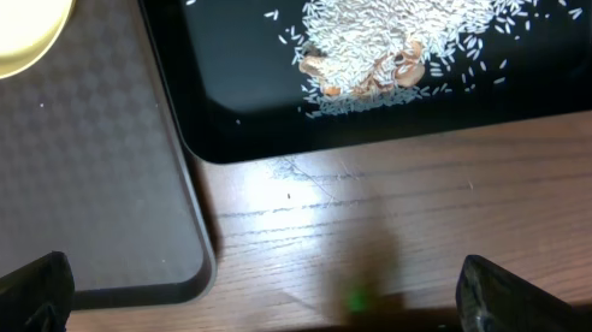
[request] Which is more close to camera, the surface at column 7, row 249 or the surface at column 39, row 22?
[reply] The surface at column 39, row 22
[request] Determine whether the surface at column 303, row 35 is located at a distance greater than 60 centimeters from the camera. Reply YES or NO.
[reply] NO
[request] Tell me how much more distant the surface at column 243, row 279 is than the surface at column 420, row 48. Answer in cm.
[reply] 9.5 centimeters
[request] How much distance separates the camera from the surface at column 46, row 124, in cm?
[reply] 29.2 centimeters
